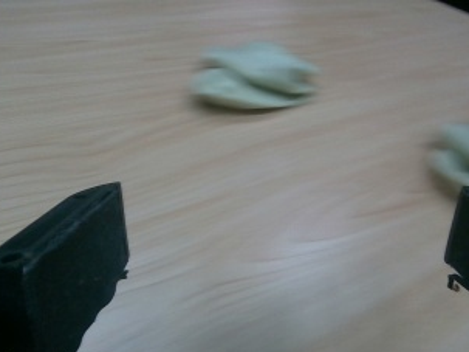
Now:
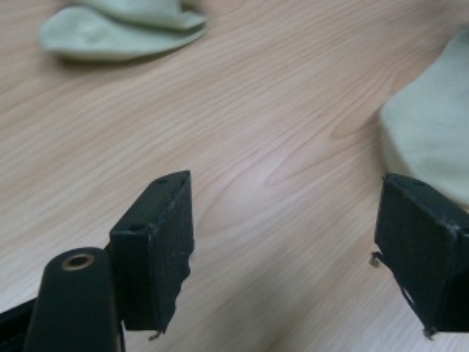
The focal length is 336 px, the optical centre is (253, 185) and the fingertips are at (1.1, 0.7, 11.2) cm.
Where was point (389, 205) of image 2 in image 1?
out of view
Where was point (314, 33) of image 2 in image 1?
[398, 112]
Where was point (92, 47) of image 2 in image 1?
[227, 96]
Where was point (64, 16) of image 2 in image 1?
[211, 73]
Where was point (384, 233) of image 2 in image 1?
[463, 253]
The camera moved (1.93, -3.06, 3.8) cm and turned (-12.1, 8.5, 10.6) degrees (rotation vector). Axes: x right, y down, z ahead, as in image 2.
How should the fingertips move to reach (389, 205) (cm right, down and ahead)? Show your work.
In image 1: out of view, so can't triangulate
Depth ≈ 9.5 cm
Right of the camera = (x - centre x) * depth / focal length = (389 - 253) * 9.5 / 336 = 3.8 cm
Down from the camera = (y - centre y) * depth / focal length = (205 - 185) * 9.5 / 336 = 0.6 cm
Offset = (right, down, depth) - fingertips = (3.8, 0.6, 9.5) - (1.1, 0.7, 11.2) = (2.7, -0.1, -1.7) cm
If I closed now, would that point be between the fingertips? maybe
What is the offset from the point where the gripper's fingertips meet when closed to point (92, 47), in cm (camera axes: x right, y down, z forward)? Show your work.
In image 1: (227, 96)
Lens distortion: small
Without the rotation = (227, 96) rotated by (12.1, -8.5, -10.6) degrees = (147, 23)
Parallax in x = 147 - 92 = 55 px
Pixels from centre = 147 - 253 = -106 px
Depth = (focal length * move right - pixels from centre * move ahead) / parallax = (336 * 1.93 - (-106) * 3.8) / 55 = (648.48 - (-402.8)) / 55 = 1051.28 / 55 = 19.1 cm
Right of the camera ≈ -9.3 cm
Down from the camera ≈ -7.9 cm
Offset = (right, down, depth) - fingertips = (-9.3, -7.9, 19.1) - (1.1, 0.7, 11.2) = (-10.4, -8.6, 7.9) cm
If I closed now, would that point be between the fingertips? no
